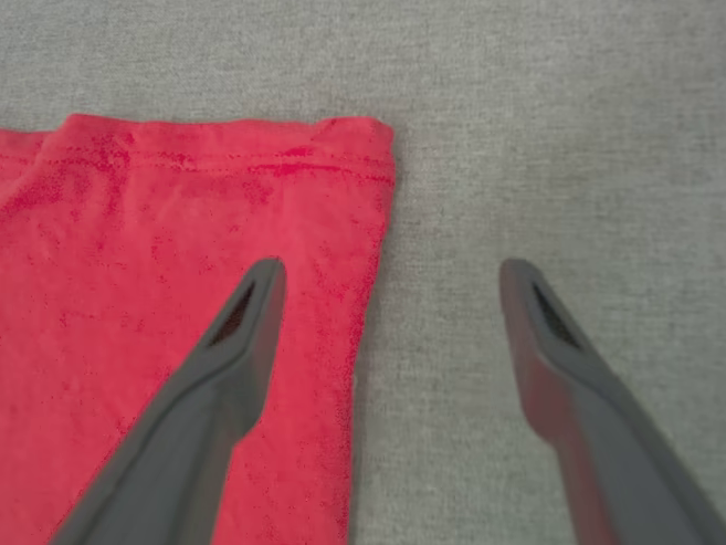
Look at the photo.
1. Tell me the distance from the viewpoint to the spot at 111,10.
Roughly 20.8 cm
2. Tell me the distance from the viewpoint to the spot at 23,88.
Roughly 20.9 cm
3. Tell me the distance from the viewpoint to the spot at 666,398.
Roughly 14.7 cm
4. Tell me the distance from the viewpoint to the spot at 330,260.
Roughly 16.7 cm
